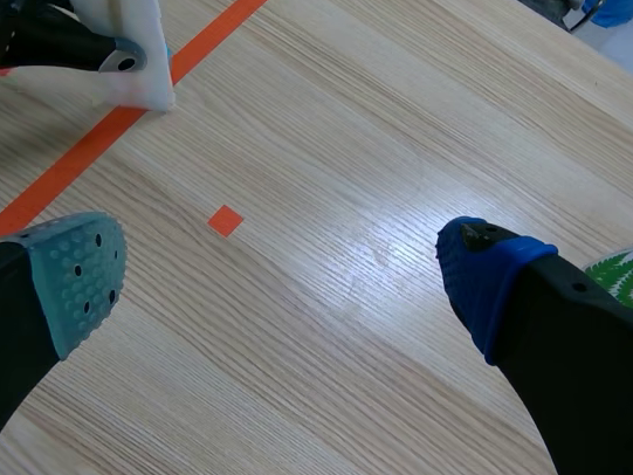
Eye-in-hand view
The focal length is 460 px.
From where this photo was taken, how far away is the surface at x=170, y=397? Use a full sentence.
The surface at x=170, y=397 lies at roughly 302 mm from the camera.

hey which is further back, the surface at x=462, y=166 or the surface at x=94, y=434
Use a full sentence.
Of the surface at x=462, y=166 and the surface at x=94, y=434, the one with the larger depth is the surface at x=462, y=166.

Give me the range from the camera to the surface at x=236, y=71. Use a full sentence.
From the lens, the surface at x=236, y=71 is about 392 mm away.

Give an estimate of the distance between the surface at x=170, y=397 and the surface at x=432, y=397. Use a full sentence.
The direct distance between the surface at x=170, y=397 and the surface at x=432, y=397 works out to 182 mm.

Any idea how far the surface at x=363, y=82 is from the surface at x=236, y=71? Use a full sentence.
Measured point to point, the surface at x=363, y=82 and the surface at x=236, y=71 are 113 mm apart.

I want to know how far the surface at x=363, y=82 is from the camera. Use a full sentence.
The camera sees the surface at x=363, y=82 at a depth of 412 mm.

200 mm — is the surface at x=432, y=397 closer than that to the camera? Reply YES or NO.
NO.

